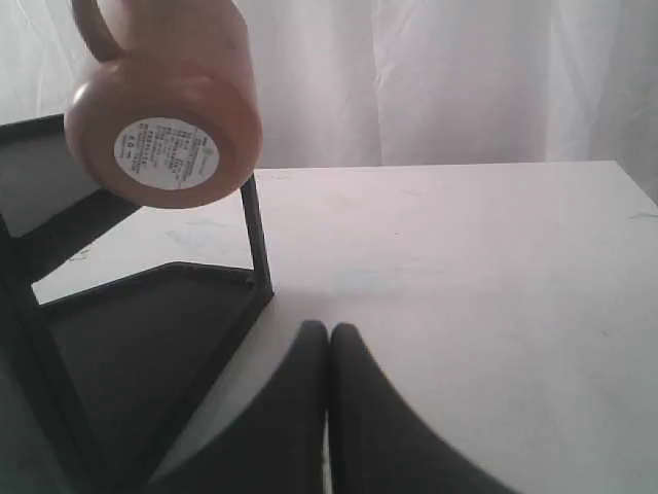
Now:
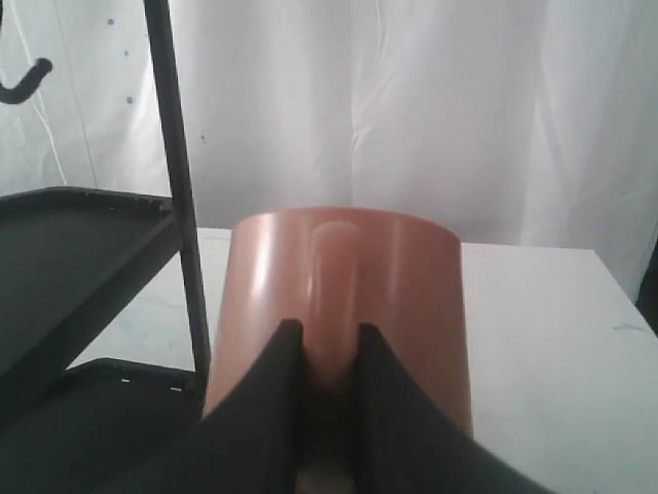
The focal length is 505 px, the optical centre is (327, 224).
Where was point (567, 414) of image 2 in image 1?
[578, 279]
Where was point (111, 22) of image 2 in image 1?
out of view
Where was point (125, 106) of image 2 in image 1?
hidden
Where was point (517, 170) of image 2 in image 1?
[536, 92]
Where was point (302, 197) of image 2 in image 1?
[333, 136]
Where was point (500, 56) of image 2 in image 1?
out of view
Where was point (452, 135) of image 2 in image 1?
[471, 62]
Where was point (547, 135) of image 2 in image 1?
[563, 54]
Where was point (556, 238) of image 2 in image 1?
[579, 157]
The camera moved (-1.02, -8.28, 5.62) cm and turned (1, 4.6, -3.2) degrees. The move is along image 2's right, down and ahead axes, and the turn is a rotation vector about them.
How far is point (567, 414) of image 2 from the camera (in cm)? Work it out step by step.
Same point in image 1: (578, 279)
Lens distortion: small
With the camera's turn undone = (578, 279) rotated by (-1, -4.6, 3.2) degrees = (526, 298)
Disparity in y = 298 - 414 = -116 px
Pixels from centre = 298 - 224 = 74 px
Depth = (focal length * move down - pixels from centre * move ahead) / disparity = (505 * (-8.28) - 74 * 5.62) / (-116) = (-4181.4 - 415.88) / (-116) = -4597.28 / (-116) = 39.6 cm
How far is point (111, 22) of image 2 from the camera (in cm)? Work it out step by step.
Same point in image 1: out of view, so can't triangulate
Depth ~ 65.1 cm
